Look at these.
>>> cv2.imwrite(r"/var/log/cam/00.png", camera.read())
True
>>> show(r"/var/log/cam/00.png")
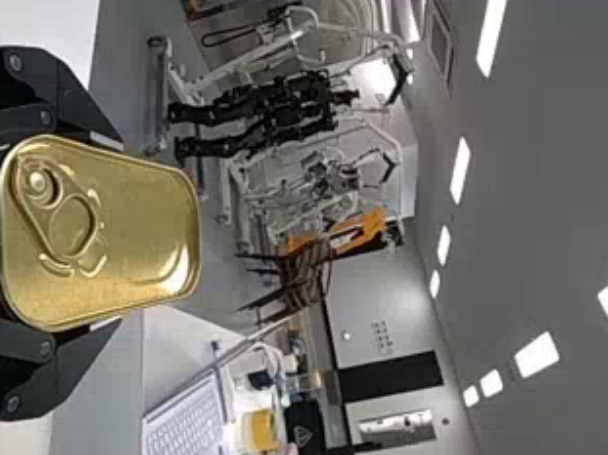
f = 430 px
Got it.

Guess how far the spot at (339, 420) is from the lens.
The spot at (339, 420) appears at a camera distance of 7.49 m.
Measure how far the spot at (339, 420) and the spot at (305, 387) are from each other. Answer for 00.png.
Between the spot at (339, 420) and the spot at (305, 387), the distance is 6.46 m.
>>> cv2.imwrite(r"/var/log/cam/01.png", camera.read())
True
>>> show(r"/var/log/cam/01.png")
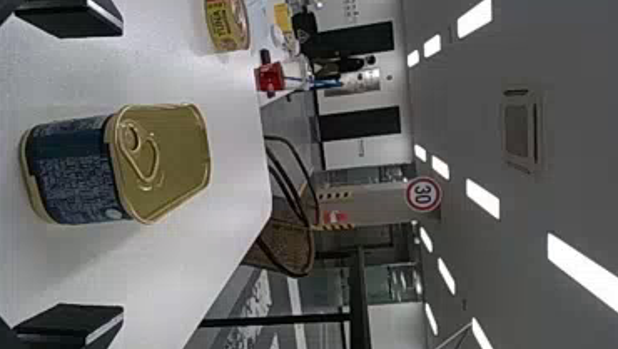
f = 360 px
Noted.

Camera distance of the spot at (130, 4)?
The distance from the camera to the spot at (130, 4) is 0.26 m.
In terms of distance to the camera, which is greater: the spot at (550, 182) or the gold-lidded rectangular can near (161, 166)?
Between the spot at (550, 182) and the gold-lidded rectangular can near (161, 166), the greater distance from the camera belongs to the spot at (550, 182).
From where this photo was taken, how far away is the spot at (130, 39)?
The estimated depth of the spot at (130, 39) from the camera is 0.25 m.
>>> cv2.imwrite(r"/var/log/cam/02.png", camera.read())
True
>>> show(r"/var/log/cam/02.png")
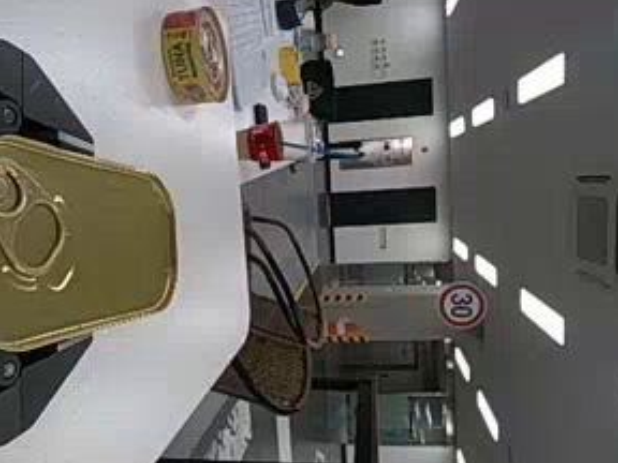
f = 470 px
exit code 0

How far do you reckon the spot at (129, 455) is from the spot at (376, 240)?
The 3D distance between the spot at (129, 455) and the spot at (376, 240) comes to 9.00 m.
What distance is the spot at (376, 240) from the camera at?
The spot at (376, 240) appears at a camera distance of 9.17 m.
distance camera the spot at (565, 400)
From the viewpoint of this photo, the spot at (565, 400) is 4.47 m away.
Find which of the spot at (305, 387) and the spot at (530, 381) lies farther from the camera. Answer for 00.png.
In terms of distance to the camera, between the spot at (305, 387) and the spot at (530, 381) the larger belongs to the spot at (530, 381).
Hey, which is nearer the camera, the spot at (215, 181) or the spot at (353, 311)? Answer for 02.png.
Looking at the spot at (215, 181) and the spot at (353, 311), the camera sits closer to the spot at (215, 181).
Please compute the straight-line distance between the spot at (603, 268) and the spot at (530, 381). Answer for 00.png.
The spot at (603, 268) and the spot at (530, 381) are 2.20 m apart.
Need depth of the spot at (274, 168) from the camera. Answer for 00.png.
The spot at (274, 168) sits 5.19 m from the camera.
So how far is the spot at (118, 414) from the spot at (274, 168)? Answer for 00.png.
The distance separating the spot at (118, 414) and the spot at (274, 168) is roughly 4.92 m.
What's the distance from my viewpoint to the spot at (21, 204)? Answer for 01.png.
The distance between the camera and the spot at (21, 204) comes out to 0.15 m.
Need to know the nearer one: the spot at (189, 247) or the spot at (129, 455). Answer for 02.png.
Of the spot at (189, 247) and the spot at (129, 455), the camera is closer to the spot at (129, 455).
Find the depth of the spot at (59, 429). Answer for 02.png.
Looking through the camera, the spot at (59, 429) is about 0.22 m away.
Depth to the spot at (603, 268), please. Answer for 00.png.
The distance between the camera and the spot at (603, 268) comes out to 2.99 m.
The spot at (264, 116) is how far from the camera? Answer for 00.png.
The camera depth at the spot at (264, 116) is 2.98 m.
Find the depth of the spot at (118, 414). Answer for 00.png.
The spot at (118, 414) is at a depth of 0.35 m.
